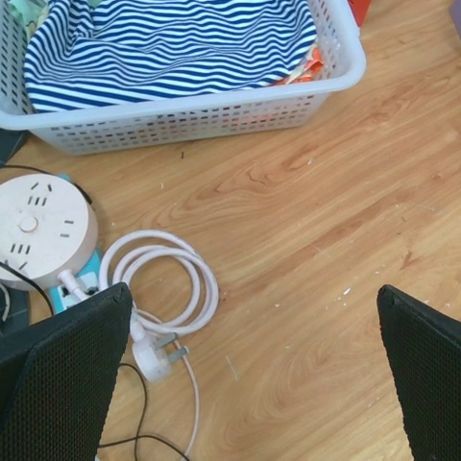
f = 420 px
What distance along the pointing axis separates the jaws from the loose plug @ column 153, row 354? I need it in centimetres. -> 5.3 cm
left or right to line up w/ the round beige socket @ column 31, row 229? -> left
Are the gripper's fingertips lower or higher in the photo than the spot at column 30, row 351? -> higher
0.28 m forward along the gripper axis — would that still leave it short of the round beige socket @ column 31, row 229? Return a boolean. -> false
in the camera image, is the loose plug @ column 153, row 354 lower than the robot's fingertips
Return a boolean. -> true
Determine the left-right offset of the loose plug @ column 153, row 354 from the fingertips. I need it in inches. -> left: 3.1 in
